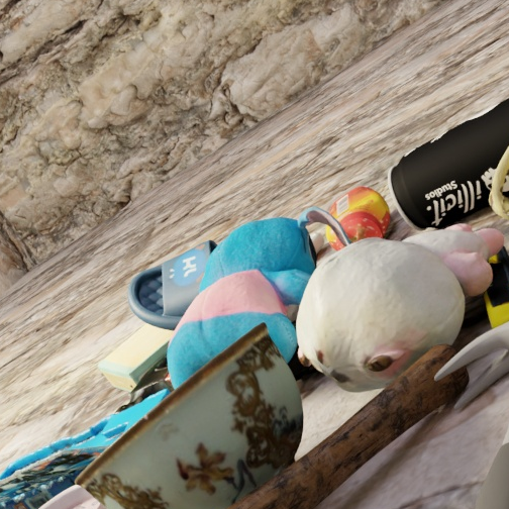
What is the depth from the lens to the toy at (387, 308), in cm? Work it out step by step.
Edge pixels: (306, 286), (489, 286)
Actual span across the line of sight: about 13.3 cm
Apparent span = 489 - 306 = 183 px
Focal length: about 930 px
Depth = focal length * actual span / apparent span = 930 * 13.3 / 183 = 67.6 cm
